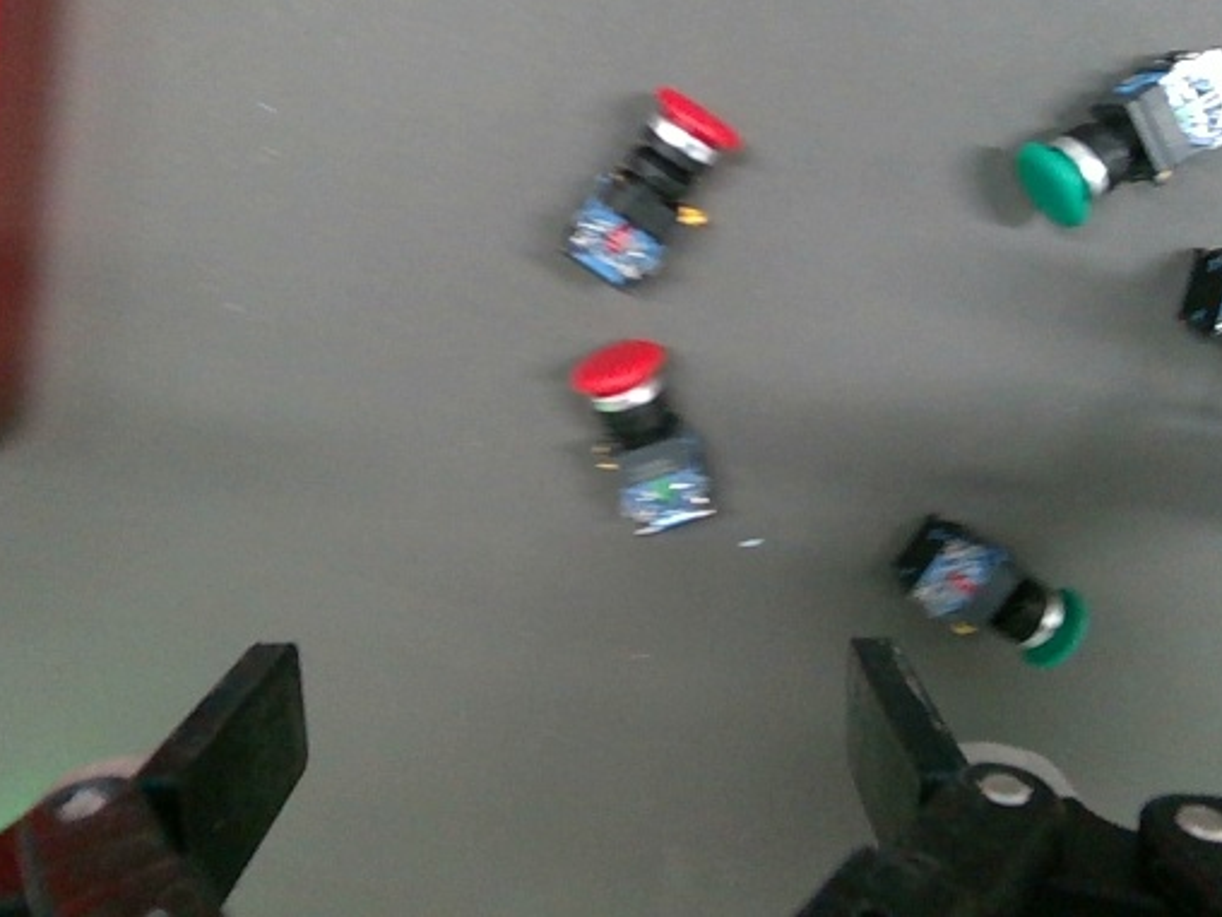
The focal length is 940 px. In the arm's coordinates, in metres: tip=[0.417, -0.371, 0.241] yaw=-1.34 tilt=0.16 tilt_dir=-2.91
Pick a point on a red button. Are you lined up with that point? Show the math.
Red button: pixel (617, 369)
Spot straight below the gripper: (612, 366)
Error right in the image: about 0.002 m
Error up in the image: about -0.001 m
Image right, in the arm's axes = (cos(yaw), sin(yaw)) = (cos(-1.34), sin(-1.34)) = (0.229, -0.973)
Image up, in the arm's axes = (-sin(yaw), cos(yaw)) = (0.973, 0.229)
Move = error right * image right + error up * image up = 0.002 * (0.229, -0.973) + (-0.001) * (0.973, 0.229) = (-0.001, -0.002) m
Goal = tip + move = (0.417, -0.371) + (-0.001, -0.002) = (0.416, -0.373) m
Length of the move = sqrt((-0.001)^2 + (-0.002)^2) = 0.002 m
Lined up (within 0.02 m)? 0.002 < 0.02, so yes
